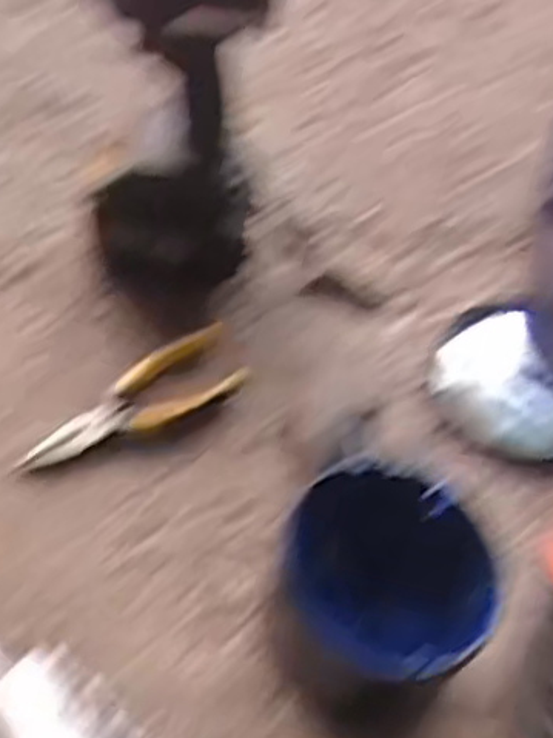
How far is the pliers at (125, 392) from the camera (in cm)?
65.3
